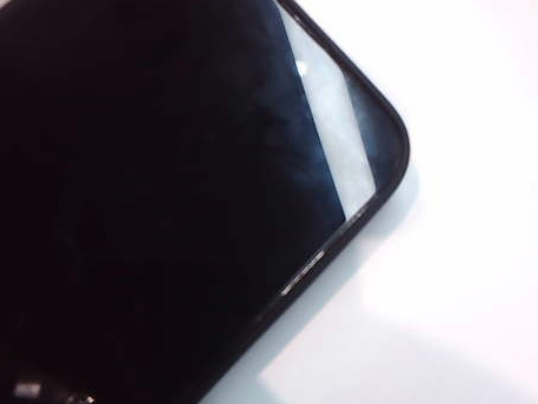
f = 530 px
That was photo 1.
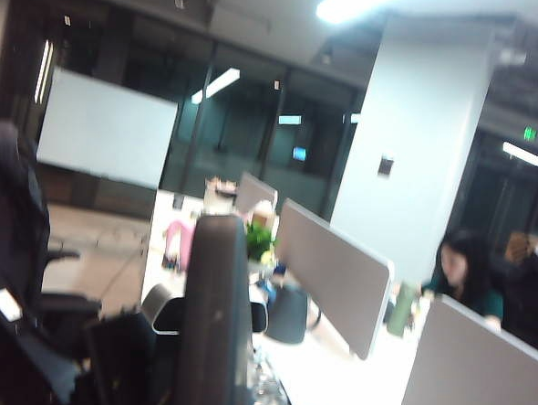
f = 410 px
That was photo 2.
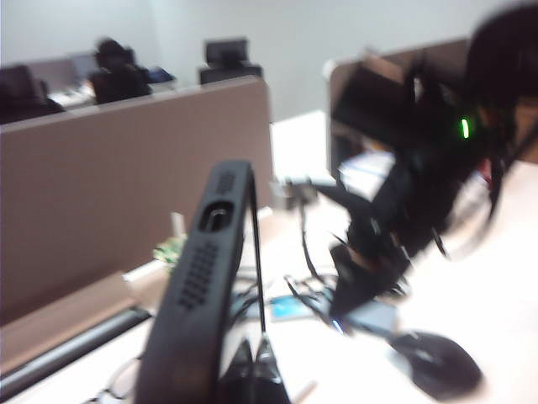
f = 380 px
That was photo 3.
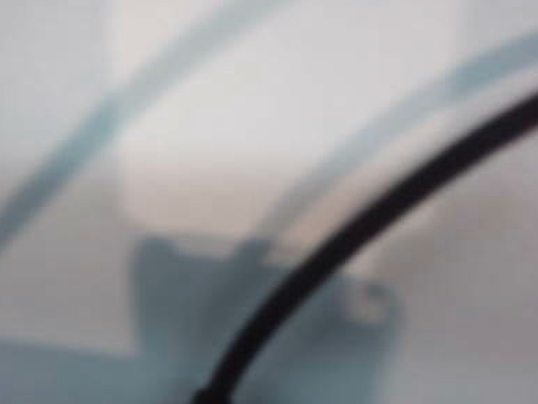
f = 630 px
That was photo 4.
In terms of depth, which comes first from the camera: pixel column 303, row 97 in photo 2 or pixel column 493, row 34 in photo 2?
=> Pixel column 493, row 34 in photo 2 is nearer.
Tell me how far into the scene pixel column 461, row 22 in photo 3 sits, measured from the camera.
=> I'd say 2.090 m.
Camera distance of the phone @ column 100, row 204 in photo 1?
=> I'd estimate 0.122 m.
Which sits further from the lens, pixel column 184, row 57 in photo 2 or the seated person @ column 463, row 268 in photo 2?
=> Farther: pixel column 184, row 57 in photo 2
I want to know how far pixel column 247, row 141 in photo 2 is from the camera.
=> Somewhere near 5.223 m.
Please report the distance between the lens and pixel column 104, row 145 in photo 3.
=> Estimated at 0.662 m.
